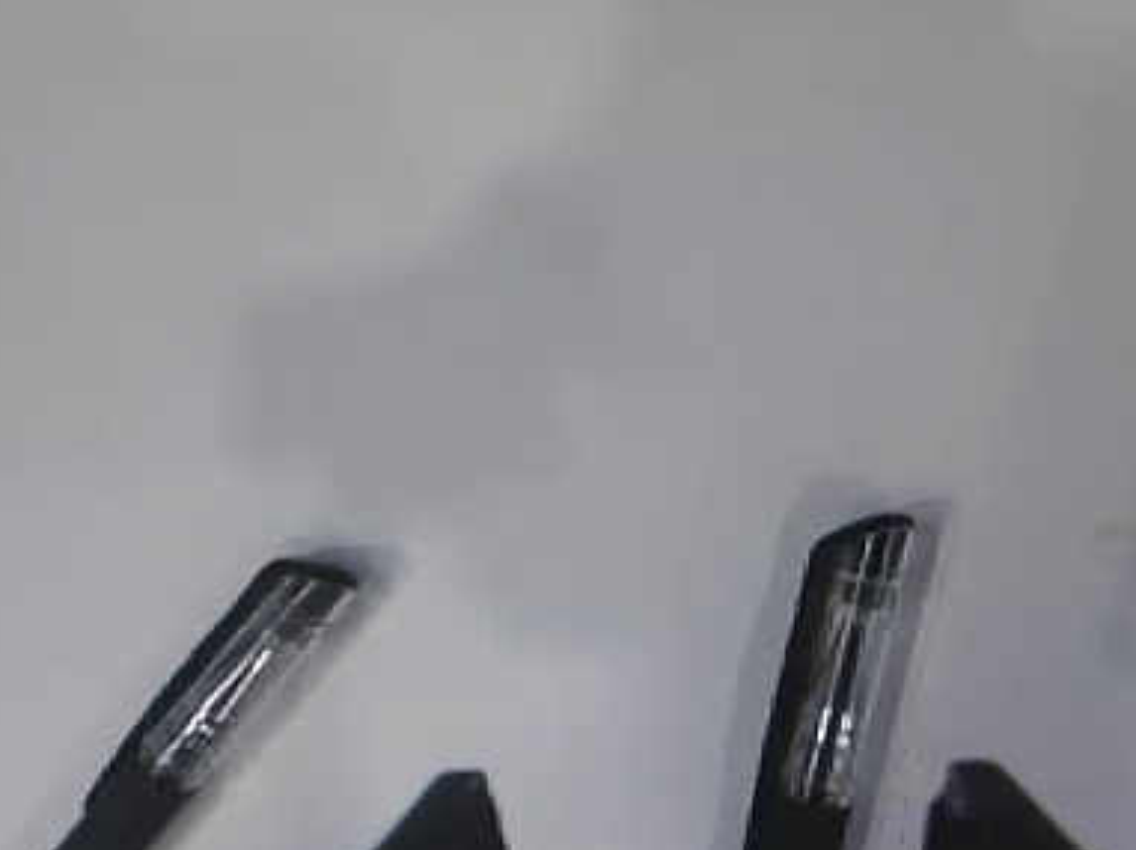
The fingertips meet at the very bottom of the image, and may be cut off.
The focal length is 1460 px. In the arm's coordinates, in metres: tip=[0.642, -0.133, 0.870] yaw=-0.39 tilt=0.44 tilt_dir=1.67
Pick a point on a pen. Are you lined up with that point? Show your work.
Pen: pixel (182, 744)
Going straight down, the gripper lands at: (809, 675)
Offset right in the picture ≈ -0.087 m
Offset up in the picture ≈ -0.011 m
Picture right, in the arm's axes = (cos(yaw), sin(yaw)) = (cos(-0.39), sin(-0.39)) = (0.925, -0.380)
Picture up, in the arm's axes = (-sin(yaw), cos(yaw)) = (0.380, 0.925)
Move = offset right * picture right + offset up * picture up = -0.087 * (0.925, -0.380) + (-0.011) * (0.380, 0.925) = (-0.085, 0.023) m
Goal = tip + move = (0.642, -0.133) + (-0.085, 0.023) = (0.557, -0.110) m
Length of the move = sqrt((-0.085)^2 + 0.023^2) = 0.088 m
Lined up (within 0.02 m)? 0.088 >= 0.02, so no
